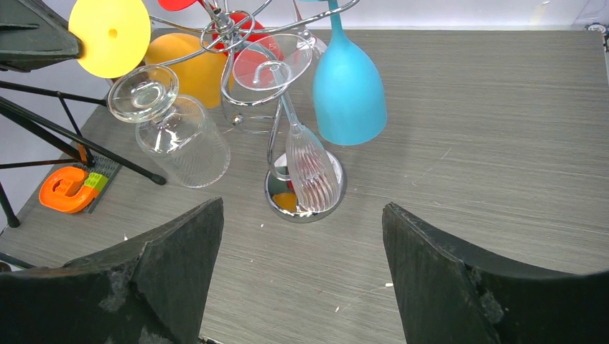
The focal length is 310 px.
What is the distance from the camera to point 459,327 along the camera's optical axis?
7.5 cm

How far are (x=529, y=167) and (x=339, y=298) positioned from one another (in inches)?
14.30

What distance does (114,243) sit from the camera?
0.595 metres

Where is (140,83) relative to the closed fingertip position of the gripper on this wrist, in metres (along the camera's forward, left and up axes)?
(0.101, 0.132, 0.090)

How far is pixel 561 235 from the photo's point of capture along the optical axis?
0.431 meters

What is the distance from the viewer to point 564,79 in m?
0.548

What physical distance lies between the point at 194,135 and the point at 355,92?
0.163m

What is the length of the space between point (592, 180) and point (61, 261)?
93.1 cm

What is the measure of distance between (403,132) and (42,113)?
0.863 metres

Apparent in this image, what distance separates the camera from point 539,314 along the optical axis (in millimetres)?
53

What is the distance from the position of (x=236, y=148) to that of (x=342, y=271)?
32.9 cm

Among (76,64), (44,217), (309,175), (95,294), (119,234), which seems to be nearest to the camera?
(95,294)

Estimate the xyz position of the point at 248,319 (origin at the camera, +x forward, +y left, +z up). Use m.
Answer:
(0.472, 0.088, -0.224)

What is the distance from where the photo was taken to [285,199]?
1.769 feet

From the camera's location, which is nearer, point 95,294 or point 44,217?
point 95,294

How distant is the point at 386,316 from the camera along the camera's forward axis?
0.432 m

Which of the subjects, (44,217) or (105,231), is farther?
(44,217)

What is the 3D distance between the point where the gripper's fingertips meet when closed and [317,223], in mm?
380

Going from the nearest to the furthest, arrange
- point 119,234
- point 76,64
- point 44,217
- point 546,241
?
point 546,241
point 119,234
point 44,217
point 76,64

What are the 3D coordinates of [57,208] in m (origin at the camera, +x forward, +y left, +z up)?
(0.639, 0.517, -0.075)

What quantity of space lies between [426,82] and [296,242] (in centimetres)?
40.3

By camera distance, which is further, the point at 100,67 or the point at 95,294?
the point at 100,67

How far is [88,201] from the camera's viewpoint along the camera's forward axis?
639 mm

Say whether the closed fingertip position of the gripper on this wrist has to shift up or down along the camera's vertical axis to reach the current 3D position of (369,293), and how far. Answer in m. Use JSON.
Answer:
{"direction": "down", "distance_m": 0.159}

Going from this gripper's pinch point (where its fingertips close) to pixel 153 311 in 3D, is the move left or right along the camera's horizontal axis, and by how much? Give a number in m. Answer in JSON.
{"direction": "left", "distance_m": 0.038}

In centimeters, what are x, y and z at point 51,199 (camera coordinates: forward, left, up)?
(65.2, 54.2, -5.7)

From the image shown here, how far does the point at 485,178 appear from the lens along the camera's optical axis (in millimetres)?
495
